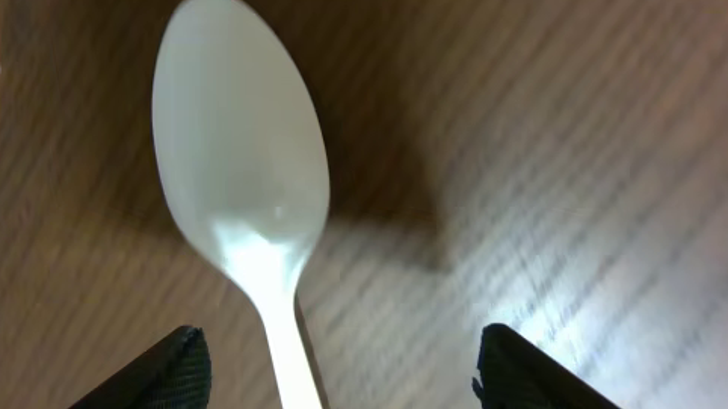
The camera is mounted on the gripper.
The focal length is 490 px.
[request] What depth does the camera see the point at x=432, y=396 at? Give it in cm. Digits only.
[reply] 12.6
[request] I'd like the distance from the camera to the point at x=340, y=202. Give it in cm. Digits only.
[reply] 11.0
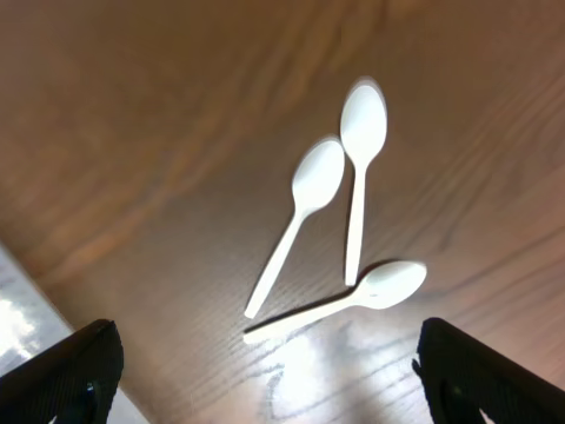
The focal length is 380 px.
[request] What depth does the camera see the point at x=326, y=276 at? Give it in cm. Digits only.
[reply] 33.4
[request] I'd like the distance from the camera to the point at x=241, y=190. Give it in cm. Digits only.
[reply] 31.8
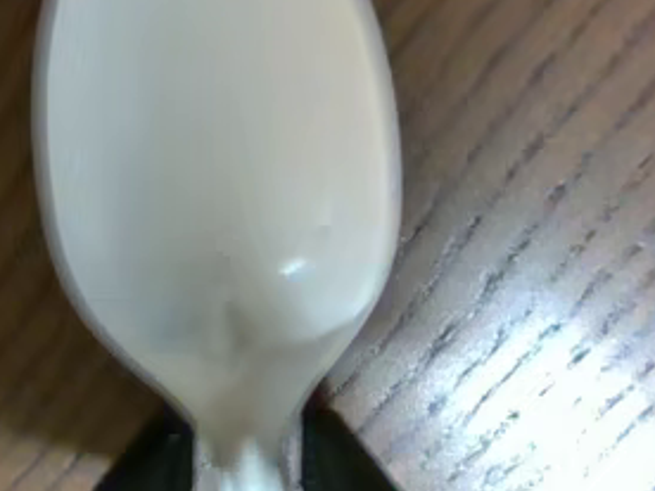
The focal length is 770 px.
[request] What depth does the camera see the point at x=153, y=383 at? Give it in cm. Digits only.
[reply] 9.0
[request] I'd like the distance from the camera to the point at x=266, y=98. Give it in cm. Digits only.
[reply] 7.8
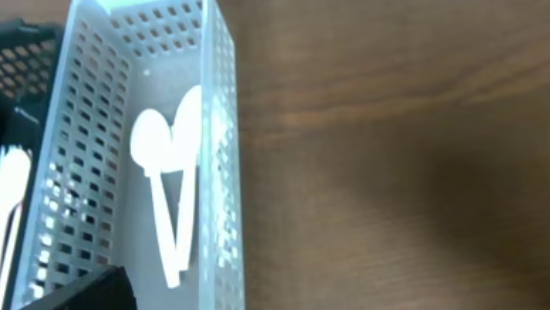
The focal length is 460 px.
[request] What depth does the camera see the point at x=533, y=289 at? Give it in cm. Digits only.
[reply] 29.7
[request] I'd like the distance from the camera to the point at x=367, y=303. Give it in cm. Digits only.
[reply] 32.6
